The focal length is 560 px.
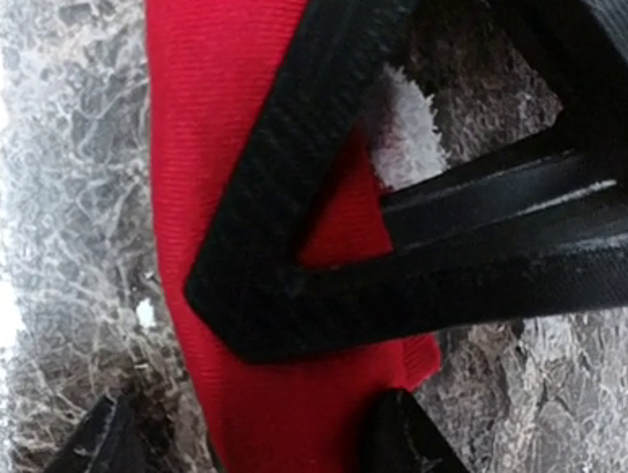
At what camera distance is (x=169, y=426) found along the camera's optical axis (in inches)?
3.80

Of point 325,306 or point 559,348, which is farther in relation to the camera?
point 559,348

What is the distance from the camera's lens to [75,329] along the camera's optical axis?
9.0cm

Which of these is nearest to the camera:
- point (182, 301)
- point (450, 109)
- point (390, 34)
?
point (390, 34)

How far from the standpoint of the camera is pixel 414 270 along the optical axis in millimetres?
65

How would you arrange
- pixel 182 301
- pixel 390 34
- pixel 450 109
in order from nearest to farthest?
pixel 390 34 < pixel 182 301 < pixel 450 109

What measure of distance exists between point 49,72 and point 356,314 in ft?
0.212

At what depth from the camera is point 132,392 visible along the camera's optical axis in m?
0.094

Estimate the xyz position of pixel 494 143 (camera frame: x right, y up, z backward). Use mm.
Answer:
(38, 19, -112)

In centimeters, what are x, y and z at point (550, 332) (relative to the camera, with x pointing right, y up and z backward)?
(5.6, -2.2, -12.1)

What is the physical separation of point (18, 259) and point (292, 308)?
0.051 m

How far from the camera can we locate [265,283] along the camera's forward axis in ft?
0.224

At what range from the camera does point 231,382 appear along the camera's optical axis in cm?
7.7

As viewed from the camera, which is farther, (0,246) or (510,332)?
(510,332)

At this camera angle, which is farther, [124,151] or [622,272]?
[124,151]

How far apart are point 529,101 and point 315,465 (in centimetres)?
8.6

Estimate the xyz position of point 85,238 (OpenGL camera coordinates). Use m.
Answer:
(-0.039, 0.000, -0.089)

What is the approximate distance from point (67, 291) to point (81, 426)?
32 mm

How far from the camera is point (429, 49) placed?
105 mm

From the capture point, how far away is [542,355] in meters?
0.121

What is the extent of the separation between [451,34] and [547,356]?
7.5 cm

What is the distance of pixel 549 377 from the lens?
123 millimetres
